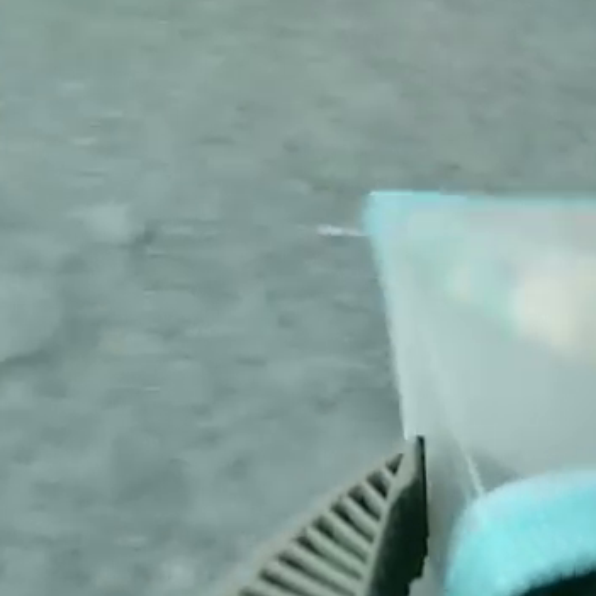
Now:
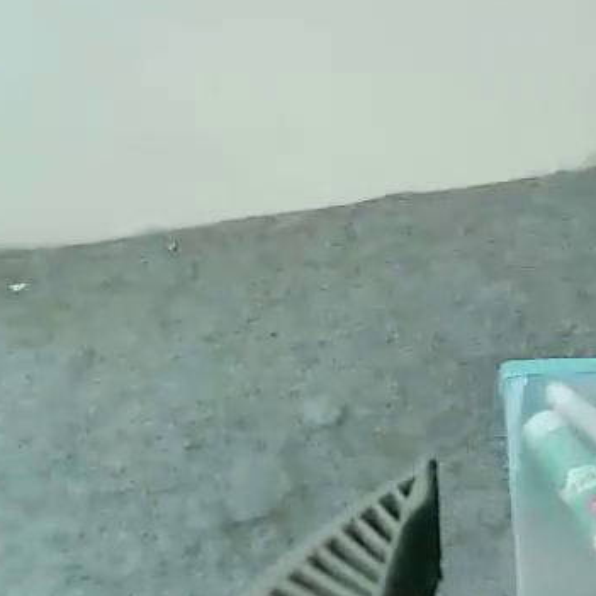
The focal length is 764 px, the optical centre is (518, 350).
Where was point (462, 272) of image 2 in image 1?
[334, 62]
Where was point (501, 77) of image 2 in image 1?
out of view
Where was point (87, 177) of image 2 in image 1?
out of view
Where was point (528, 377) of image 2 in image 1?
[399, 216]
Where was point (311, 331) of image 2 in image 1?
[123, 106]
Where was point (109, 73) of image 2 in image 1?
out of view
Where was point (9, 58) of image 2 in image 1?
out of view
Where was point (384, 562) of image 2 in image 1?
on the gripper
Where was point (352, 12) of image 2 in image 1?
out of view
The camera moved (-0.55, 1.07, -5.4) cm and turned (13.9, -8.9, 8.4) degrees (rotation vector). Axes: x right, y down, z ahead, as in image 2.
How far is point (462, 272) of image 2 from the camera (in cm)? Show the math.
Match in image 1: (334, 62)
Lens distortion: small
Without the rotation = (334, 62) rotated by (-13.9, 8.9, -8.4) degrees = (439, 283)
Disparity in x = 439 - 462 = -23 px
Pixels from centre = 439 - 518 = -79 px
Depth = (focal length * move right - pixels from centre * move ahead) / disparity = (764 * (-0.55) - (-79) * (-5.4)) / (-23) = (-420.2 - 426.6) / (-23) = -846.8 / (-23) = 36.8 cm
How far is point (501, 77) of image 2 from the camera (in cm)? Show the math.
Match in image 1: out of view, so can't triangulate
Depth ≈ 40.6 cm
